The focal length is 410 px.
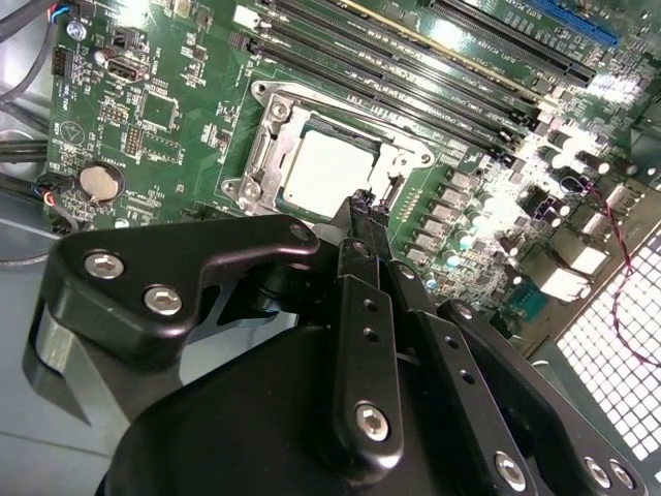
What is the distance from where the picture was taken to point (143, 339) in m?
0.066

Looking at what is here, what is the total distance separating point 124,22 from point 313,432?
0.663 ft

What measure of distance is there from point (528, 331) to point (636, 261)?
77mm

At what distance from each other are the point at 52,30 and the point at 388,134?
0.160m

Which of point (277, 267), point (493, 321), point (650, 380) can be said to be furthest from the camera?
point (493, 321)

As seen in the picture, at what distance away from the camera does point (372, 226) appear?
0.495 ft

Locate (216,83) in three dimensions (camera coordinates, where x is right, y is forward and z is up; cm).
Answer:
(-5.6, 20.1, 8.0)

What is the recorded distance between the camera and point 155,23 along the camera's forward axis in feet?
0.614

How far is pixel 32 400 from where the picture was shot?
156mm

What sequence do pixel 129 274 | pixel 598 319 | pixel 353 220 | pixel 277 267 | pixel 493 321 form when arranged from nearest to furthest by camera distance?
pixel 129 274 → pixel 277 267 → pixel 353 220 → pixel 598 319 → pixel 493 321

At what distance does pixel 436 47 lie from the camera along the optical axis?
7.60 inches

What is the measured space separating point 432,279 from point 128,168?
0.619ft

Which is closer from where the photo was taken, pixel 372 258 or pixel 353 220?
pixel 372 258

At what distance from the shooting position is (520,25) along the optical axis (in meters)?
0.190

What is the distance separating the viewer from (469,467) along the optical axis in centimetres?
6.5

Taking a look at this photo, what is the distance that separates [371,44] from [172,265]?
0.158m

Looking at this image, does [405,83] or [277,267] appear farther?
[405,83]

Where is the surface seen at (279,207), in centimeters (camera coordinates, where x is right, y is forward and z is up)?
(-2.8, 23.2, 2.2)

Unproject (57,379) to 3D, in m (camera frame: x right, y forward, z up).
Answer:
(-0.049, 0.073, -0.024)

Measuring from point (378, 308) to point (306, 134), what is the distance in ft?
0.444

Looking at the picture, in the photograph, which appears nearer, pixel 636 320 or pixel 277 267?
pixel 277 267

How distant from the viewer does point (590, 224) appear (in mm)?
229

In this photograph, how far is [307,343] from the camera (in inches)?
3.34
